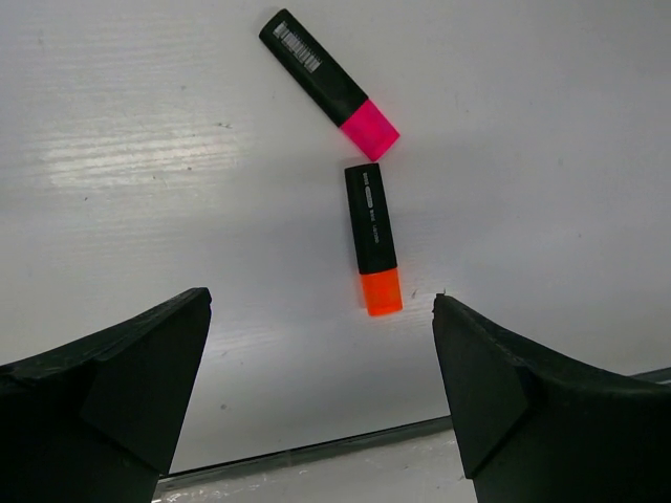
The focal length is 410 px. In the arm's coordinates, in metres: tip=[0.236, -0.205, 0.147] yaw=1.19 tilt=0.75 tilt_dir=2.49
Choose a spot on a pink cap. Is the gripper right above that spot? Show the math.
Pink cap: at (367, 128)
Where the gripper would land: (279, 247)
Gap right in the image: about 0.055 m
Gap up in the image: about 0.078 m
Image right, in the arm's axes = (cos(yaw), sin(yaw)) = (cos(1.19), sin(1.19)) = (0.372, 0.928)
Image up, in the arm's axes = (-sin(yaw), cos(yaw)) = (-0.928, 0.372)
Move = gap right * image right + gap up * image up = 0.055 * (0.372, 0.928) + 0.078 * (-0.928, 0.372) = (-0.052, 0.080) m
Goal = tip + move = (0.236, -0.205) + (-0.052, 0.080) = (0.184, -0.125) m
Length of the move = sqrt((-0.052)^2 + 0.080^2) = 0.095 m
Lined up (within 0.02 m)? 0.095 >= 0.02, so no
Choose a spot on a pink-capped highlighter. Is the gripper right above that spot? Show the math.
Pink-capped highlighter: at (306, 60)
Where the gripper would land: (279, 247)
Gap right in the image: about 0.016 m
Gap up in the image: about 0.116 m
Image right, in the arm's axes = (cos(yaw), sin(yaw)) = (cos(1.19), sin(1.19)) = (0.372, 0.928)
Image up, in the arm's axes = (-sin(yaw), cos(yaw)) = (-0.928, 0.372)
Move = gap right * image right + gap up * image up = 0.016 * (0.372, 0.928) + 0.116 * (-0.928, 0.372) = (-0.102, 0.058) m
Goal = tip + move = (0.236, -0.205) + (-0.102, 0.058) = (0.134, -0.147) m
Length of the move = sqrt((-0.102)^2 + 0.058^2) = 0.117 m
Lined up (within 0.02 m)? 0.117 >= 0.02, so no
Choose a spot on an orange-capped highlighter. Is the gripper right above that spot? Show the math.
Orange-capped highlighter: at (371, 227)
Where the gripper would land: (279, 247)
Gap right in the image: about 0.060 m
Gap up in the image: about 0.014 m
Image right, in the arm's axes = (cos(yaw), sin(yaw)) = (cos(1.19), sin(1.19)) = (0.372, 0.928)
Image up, in the arm's axes = (-sin(yaw), cos(yaw)) = (-0.928, 0.372)
Move = gap right * image right + gap up * image up = 0.060 * (0.372, 0.928) + 0.014 * (-0.928, 0.372) = (0.009, 0.061) m
Goal = tip + move = (0.236, -0.205) + (0.009, 0.061) = (0.245, -0.144) m
Length of the move = sqrt(0.009^2 + 0.061^2) = 0.062 m
Lined up (within 0.02 m)? 0.062 >= 0.02, so no
